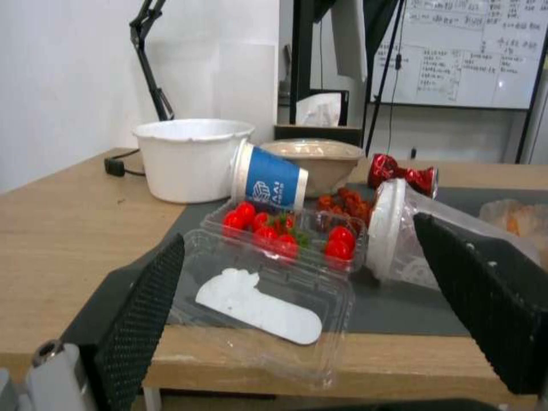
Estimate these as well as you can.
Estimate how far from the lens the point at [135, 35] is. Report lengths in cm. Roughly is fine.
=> The depth is 67 cm.
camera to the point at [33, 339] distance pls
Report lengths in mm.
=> It's about 223 mm away.
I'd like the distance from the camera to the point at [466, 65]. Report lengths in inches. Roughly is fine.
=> Close to 96 in.
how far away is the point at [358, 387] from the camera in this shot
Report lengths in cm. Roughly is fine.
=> It's about 21 cm away.
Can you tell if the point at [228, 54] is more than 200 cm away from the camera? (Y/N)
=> N
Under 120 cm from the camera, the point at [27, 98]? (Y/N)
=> Y
